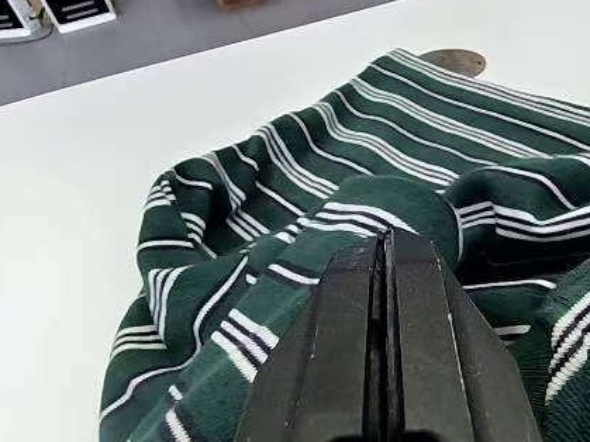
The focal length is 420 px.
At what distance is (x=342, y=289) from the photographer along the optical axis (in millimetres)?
70

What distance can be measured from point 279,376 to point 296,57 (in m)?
0.306

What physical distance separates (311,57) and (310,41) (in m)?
0.027

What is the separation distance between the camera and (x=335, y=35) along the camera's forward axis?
34.1cm

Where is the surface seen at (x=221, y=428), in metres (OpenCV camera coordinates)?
(-0.013, 0.038, 0.079)

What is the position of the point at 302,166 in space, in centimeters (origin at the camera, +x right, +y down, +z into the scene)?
(0.4, -2.7, 21.8)

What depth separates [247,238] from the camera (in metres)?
0.190

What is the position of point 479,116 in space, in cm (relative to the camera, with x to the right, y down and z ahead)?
(9.8, -5.6, 21.6)

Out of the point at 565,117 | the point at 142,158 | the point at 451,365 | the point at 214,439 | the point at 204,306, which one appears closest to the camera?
the point at 451,365

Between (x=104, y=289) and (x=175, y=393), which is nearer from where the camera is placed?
(x=175, y=393)

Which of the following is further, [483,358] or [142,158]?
[142,158]

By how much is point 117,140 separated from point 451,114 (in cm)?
20.9

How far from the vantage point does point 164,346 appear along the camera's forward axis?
14.4 cm

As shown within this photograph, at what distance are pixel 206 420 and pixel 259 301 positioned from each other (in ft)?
0.094

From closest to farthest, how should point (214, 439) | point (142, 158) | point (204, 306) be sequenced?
point (214, 439)
point (204, 306)
point (142, 158)

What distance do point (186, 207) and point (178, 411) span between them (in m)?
0.114

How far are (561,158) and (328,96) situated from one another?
0.150m

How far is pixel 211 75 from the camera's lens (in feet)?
1.083

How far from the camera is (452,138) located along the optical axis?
20.9 centimetres

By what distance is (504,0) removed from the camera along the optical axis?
33.0 centimetres

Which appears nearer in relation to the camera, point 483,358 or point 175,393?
point 483,358

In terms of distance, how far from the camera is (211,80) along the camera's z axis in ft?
1.065

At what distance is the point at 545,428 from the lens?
0.246 ft
